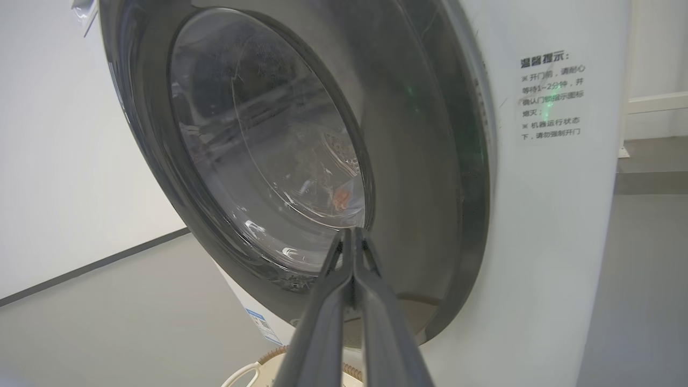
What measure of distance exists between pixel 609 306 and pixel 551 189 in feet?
1.799

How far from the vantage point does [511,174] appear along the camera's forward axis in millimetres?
145

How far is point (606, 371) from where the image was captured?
375 mm

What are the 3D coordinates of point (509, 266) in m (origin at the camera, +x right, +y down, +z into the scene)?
(0.110, 0.049, 0.172)

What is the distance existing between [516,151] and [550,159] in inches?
0.63

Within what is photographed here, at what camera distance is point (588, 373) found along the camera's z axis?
0.378 m

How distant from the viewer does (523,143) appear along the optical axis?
0.135 metres

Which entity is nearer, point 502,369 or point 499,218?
point 499,218

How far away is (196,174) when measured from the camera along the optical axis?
1.252ft

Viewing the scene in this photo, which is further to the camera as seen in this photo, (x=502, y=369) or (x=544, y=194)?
(x=502, y=369)

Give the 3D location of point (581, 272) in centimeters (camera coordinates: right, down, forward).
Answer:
(13.8, 4.7, 14.8)

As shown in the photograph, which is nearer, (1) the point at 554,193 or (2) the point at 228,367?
(1) the point at 554,193

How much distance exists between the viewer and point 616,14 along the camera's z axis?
96 mm

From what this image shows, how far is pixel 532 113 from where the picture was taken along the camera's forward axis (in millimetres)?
126

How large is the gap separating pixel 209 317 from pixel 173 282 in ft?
1.211

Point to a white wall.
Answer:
(64, 188)

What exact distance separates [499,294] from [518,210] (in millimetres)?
72

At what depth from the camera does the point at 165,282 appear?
103.5 centimetres
